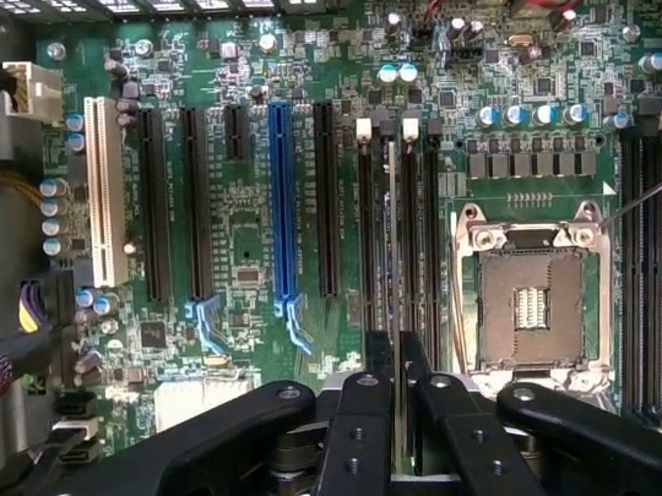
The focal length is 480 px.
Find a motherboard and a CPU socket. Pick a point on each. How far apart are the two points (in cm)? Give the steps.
Motherboard: at (247, 191), depth ≈ 22.9 cm
CPU socket: at (528, 305), depth ≈ 23.0 cm
Gap across the image ≈ 14.5 cm
Depth gap = 23.0 − 22.9 = 0.1 cm
Distance = √(gap across the image² + depth gap²) = √(14.5² + 0.1²) = 14.5 cm
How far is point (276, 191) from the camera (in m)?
0.22
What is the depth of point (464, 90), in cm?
22.6
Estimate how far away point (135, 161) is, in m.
0.23
